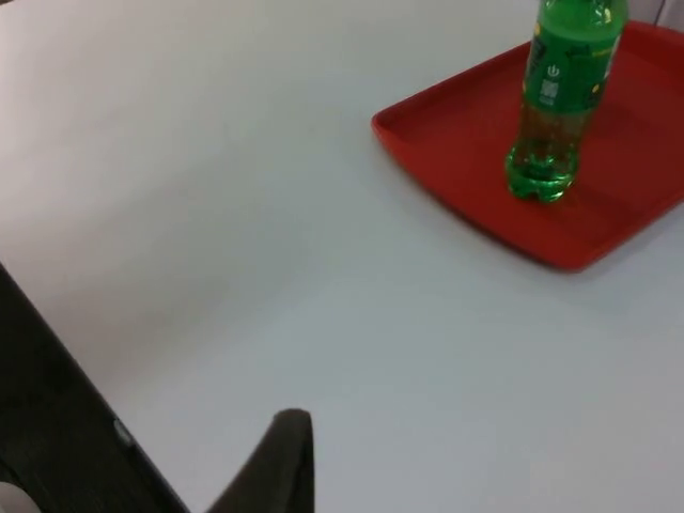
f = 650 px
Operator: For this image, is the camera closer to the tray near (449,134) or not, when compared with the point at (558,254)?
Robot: No
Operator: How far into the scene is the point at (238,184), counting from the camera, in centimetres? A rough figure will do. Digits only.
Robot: 60
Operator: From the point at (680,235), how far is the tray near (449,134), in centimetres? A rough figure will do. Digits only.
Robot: 23
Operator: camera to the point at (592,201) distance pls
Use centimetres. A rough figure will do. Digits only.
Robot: 58
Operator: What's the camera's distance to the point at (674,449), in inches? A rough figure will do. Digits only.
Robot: 17
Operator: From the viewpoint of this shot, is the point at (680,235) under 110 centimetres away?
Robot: Yes
